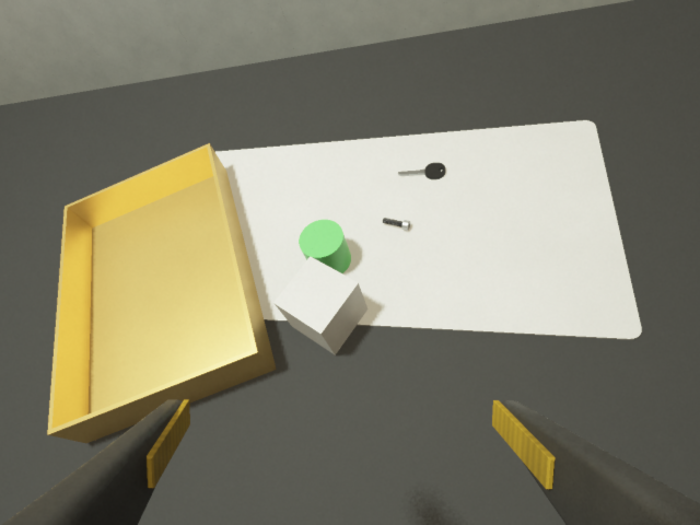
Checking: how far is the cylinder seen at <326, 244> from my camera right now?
About 36 centimetres.
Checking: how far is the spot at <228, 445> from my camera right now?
About 33 centimetres.
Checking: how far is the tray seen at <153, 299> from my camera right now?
About 41 centimetres.
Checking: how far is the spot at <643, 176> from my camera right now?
About 39 centimetres.
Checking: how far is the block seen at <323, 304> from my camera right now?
About 32 centimetres.
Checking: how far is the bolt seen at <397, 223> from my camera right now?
About 40 centimetres.
